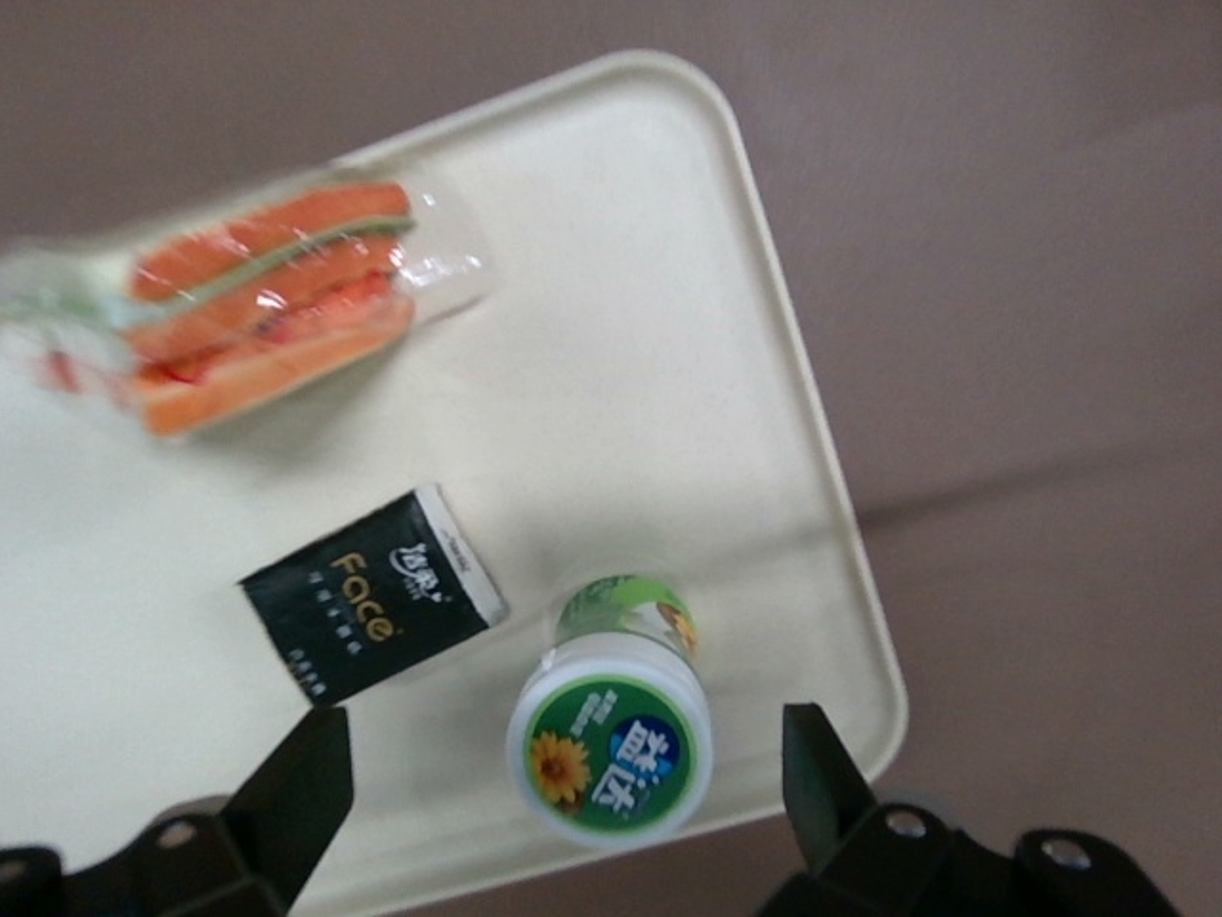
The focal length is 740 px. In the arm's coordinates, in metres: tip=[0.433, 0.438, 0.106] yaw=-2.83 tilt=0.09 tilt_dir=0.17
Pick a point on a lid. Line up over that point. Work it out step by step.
Lid: at (608, 744)
Going straight down, the gripper lands at: (593, 655)
Offset right in the image: about 0.003 m
Offset up in the image: about -0.022 m
Image right, in the arm's axes = (cos(yaw), sin(yaw)) = (cos(-2.83), sin(-2.83)) = (-0.952, -0.307)
Image up, in the arm's axes = (-sin(yaw), cos(yaw)) = (0.307, -0.952)
Move = offset right * image right + offset up * image up = 0.003 * (-0.952, -0.307) + (-0.022) * (0.307, -0.952) = (-0.010, 0.020) m
Goal = tip + move = (0.433, 0.438) + (-0.010, 0.020) = (0.423, 0.458) m
Length of the move = sqrt((-0.010)^2 + 0.020^2) = 0.022 m
Lined up before moving (within 0.02 m)? 0.022 >= 0.02, so no
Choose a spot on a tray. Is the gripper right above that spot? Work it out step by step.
Tray: at (608, 419)
Going straight down, the gripper lands at: (593, 655)
Offset right in the image: about -0.005 m, after correcting for the viewing angle (in raw pixels, the point is right of the landing spot)
Offset up in the image: about 0.055 m
Image right, in the arm's axes = (cos(yaw), sin(yaw)) = (cos(-2.83), sin(-2.83)) = (-0.952, -0.307)
Image up, in the arm's axes = (-sin(yaw), cos(yaw)) = (0.307, -0.952)
Move = offset right * image right + offset up * image up = -0.005 * (-0.952, -0.307) + 0.055 * (0.307, -0.952) = (0.022, -0.051) m
Goal = tip + move = (0.433, 0.438) + (0.022, -0.051) = (0.455, 0.387) m
Length of the move = sqrt(0.022^2 + (-0.051)^2) = 0.056 m
Lined up (within 0.02 m)? 0.056 >= 0.02, so no
